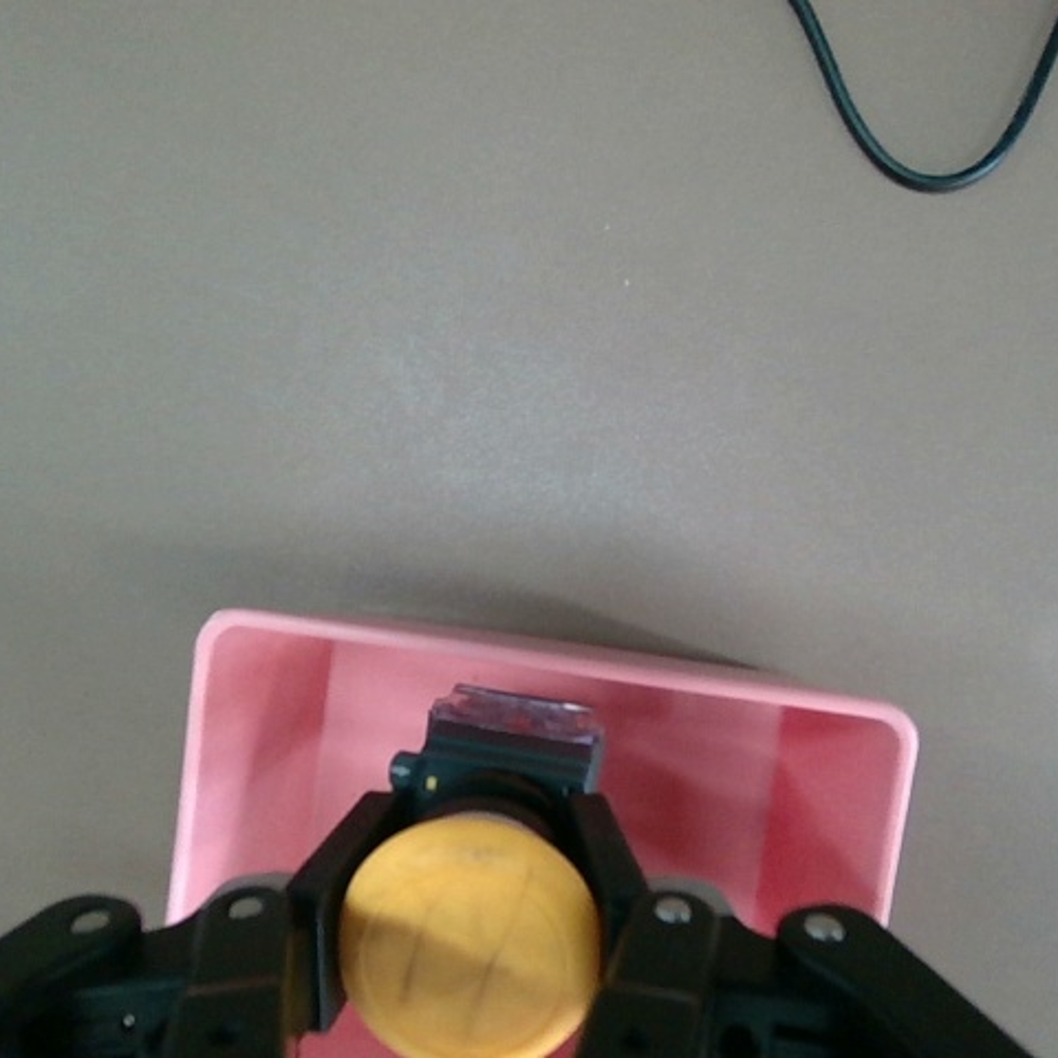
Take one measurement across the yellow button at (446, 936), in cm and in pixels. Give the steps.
Actual size ~ 3.4 cm
Endpoints: (342, 936), (598, 936)
Apparent size = 598 - 342 = 256 px
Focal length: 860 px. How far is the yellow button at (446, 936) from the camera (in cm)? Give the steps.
Distance from the camera = focal length * actual size / apparent size = 860 * 3.4 / 256 = 11.4 cm
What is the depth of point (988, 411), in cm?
23.3
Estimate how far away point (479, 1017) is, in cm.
11.0
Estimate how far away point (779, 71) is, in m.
0.233
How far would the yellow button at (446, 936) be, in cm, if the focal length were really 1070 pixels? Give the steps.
Distance from the camera = focal length * actual size / apparent size = 1070 * 3.4 / 256 = 14.2 cm
